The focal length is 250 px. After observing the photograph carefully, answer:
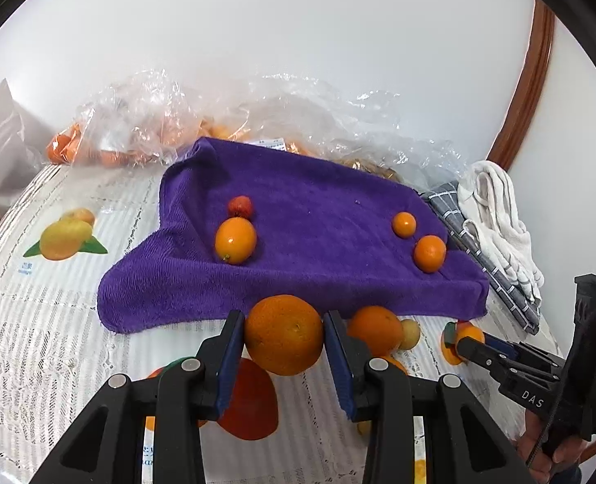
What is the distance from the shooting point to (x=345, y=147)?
1.175 ft

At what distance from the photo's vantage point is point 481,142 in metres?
0.518

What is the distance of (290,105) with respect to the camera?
0.326 meters

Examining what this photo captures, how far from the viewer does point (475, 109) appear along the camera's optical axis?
1.456 ft

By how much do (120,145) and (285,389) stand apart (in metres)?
0.294

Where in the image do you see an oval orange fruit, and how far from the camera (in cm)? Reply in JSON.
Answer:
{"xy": [235, 235], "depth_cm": 17.5}

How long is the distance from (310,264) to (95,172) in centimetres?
26.9

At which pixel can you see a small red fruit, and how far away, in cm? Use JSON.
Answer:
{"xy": [241, 206], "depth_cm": 21.6}

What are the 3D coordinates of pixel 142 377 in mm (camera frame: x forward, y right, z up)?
(107, -87, -76)

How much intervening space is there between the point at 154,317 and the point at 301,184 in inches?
9.61

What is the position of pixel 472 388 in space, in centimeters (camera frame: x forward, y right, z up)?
(16.6, 17.0, -13.5)

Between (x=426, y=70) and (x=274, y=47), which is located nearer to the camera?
(x=274, y=47)

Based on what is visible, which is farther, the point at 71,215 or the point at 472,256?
the point at 472,256

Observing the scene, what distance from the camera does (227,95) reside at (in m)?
0.312

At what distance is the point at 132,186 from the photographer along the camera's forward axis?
0.729 ft

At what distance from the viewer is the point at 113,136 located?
0.704ft

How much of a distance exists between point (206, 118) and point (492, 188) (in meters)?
0.486

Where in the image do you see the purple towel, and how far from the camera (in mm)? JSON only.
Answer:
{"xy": [321, 230], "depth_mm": 259}

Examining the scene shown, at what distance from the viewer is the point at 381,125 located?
0.370 m
